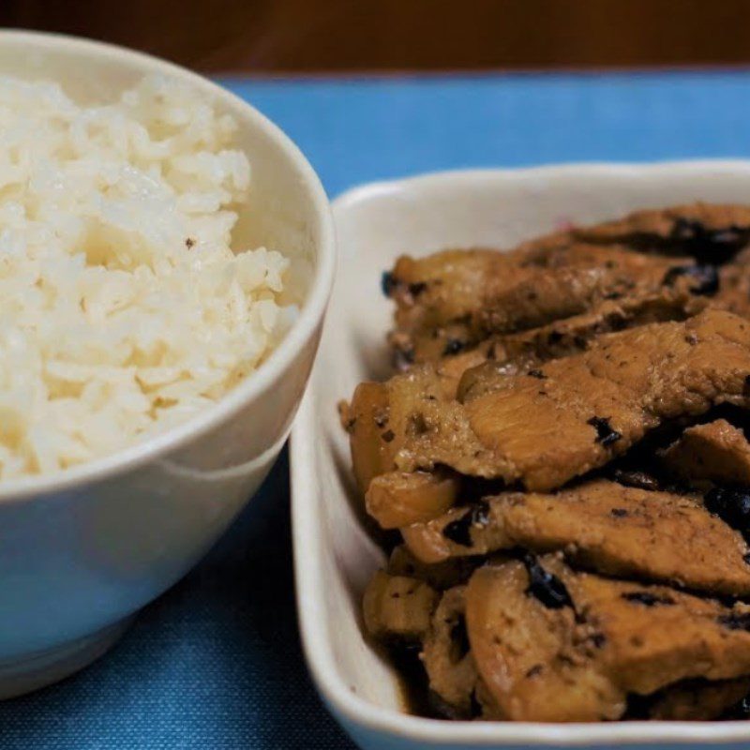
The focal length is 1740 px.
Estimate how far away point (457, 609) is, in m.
0.27
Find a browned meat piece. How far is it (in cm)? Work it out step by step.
Position in the image: (516, 292)
Edges: (397, 311), (690, 263)
Span in pixels = √((690 - 397)² + (311 - 263)²) = 297 px
Real span ≈ 5.5 cm
Distance from the camera = focal length × real span / span in pixels = 1740 × 5.5 / 297 = 32.2 cm
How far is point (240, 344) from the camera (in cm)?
27.4
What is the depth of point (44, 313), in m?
0.27
